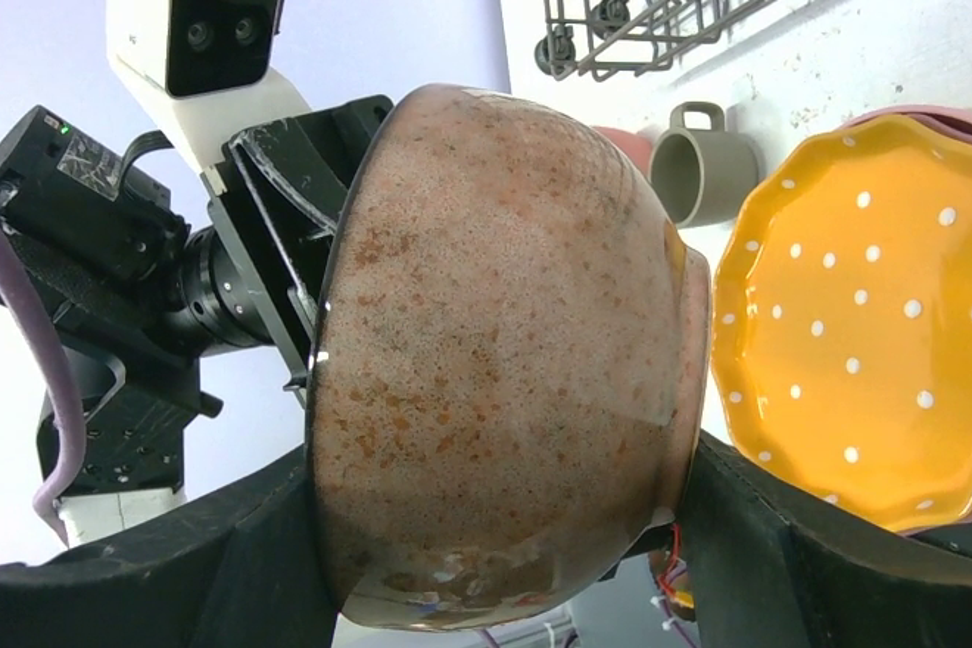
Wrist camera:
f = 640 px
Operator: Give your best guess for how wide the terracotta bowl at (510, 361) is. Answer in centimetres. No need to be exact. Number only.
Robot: 7
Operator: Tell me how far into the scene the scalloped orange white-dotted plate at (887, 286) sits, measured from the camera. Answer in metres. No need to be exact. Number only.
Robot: 0.29
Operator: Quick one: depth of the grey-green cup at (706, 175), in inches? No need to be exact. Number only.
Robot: 16
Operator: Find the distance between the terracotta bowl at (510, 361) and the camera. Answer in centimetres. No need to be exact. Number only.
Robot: 10
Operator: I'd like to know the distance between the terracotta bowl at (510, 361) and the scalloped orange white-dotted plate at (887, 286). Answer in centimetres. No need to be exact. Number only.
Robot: 26
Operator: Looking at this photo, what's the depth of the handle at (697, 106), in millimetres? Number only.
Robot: 431
